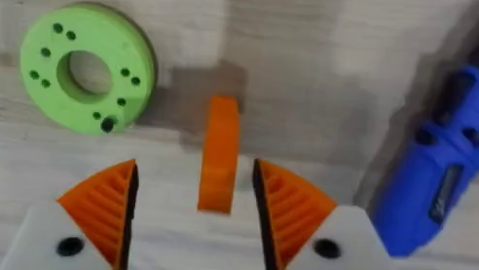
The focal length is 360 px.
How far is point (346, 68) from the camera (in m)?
0.243
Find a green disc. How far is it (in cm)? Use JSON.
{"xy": [83, 27], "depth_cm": 22.0}
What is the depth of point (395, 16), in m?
0.223
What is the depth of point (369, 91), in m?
0.250
